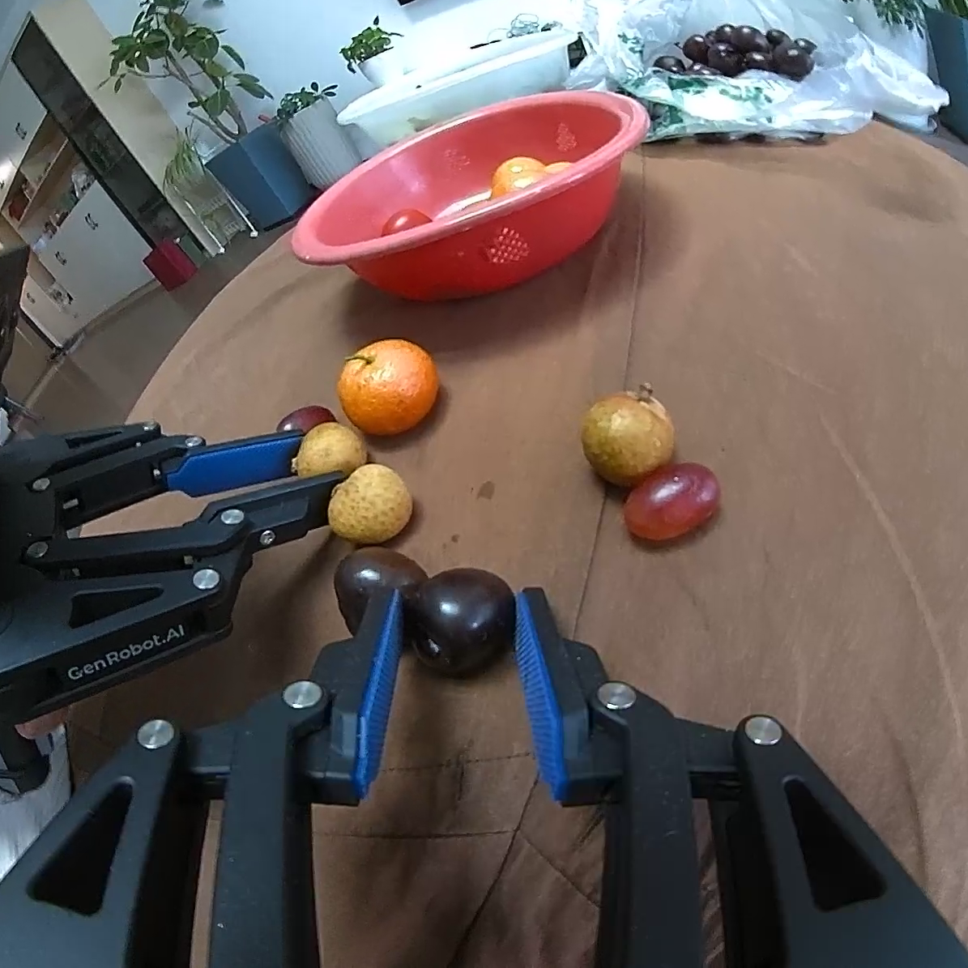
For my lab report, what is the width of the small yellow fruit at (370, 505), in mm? 26
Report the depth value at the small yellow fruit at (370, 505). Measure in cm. 15.3
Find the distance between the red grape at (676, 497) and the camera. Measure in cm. 11.8
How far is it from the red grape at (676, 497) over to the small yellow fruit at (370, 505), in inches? 3.5
